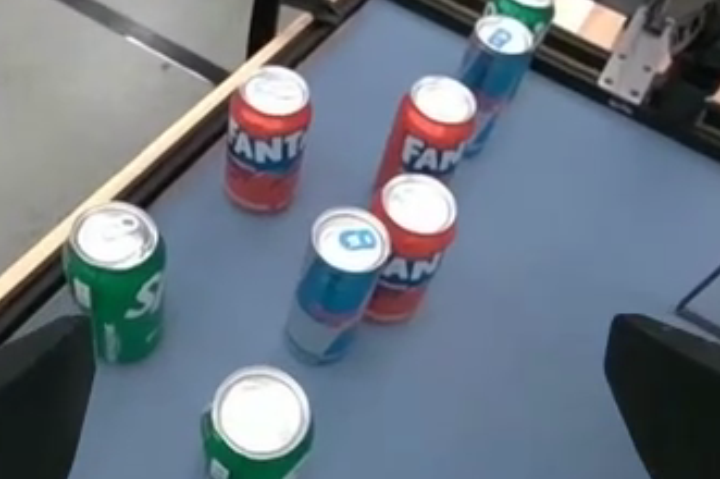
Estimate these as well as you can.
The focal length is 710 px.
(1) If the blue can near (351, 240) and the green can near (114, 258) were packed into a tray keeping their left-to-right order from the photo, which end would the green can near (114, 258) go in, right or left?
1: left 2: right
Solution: 1
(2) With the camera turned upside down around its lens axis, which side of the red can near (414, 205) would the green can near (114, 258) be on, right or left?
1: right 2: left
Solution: 1
